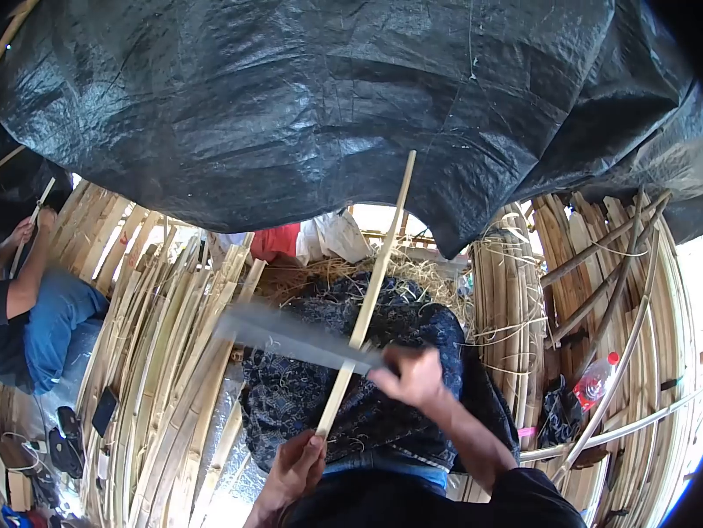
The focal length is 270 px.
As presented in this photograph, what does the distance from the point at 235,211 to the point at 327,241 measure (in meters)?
0.470

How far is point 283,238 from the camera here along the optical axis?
3.131ft

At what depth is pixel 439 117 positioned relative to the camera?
504mm

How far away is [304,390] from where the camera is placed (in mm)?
480

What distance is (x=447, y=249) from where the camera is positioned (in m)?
0.754

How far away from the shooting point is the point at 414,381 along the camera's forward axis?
37.7 cm

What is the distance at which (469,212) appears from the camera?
67.7 centimetres

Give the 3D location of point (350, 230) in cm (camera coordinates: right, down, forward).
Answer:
(-0.5, -14.4, 114.6)

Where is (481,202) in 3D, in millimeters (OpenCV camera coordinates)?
(340, -161, 633)

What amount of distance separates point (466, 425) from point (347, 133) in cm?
65.1

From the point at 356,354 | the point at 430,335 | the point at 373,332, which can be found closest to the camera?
the point at 356,354

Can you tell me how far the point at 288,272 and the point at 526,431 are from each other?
3.673 feet

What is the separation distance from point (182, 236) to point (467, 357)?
4.926 feet

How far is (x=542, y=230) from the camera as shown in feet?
2.539

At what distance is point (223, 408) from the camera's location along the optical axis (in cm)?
53.3

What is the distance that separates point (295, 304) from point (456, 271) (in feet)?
3.023

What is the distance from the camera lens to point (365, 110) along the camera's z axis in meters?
0.513

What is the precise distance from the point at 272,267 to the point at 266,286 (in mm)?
105

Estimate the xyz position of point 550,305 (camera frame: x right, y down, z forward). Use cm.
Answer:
(67.9, 13.1, 72.6)

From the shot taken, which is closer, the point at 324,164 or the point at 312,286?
the point at 324,164

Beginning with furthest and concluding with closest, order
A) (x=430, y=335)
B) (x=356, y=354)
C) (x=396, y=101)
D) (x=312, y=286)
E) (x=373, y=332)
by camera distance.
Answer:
(x=312, y=286) > (x=373, y=332) > (x=430, y=335) > (x=396, y=101) > (x=356, y=354)

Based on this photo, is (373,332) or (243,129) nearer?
(243,129)

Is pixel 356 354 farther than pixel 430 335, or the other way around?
pixel 430 335
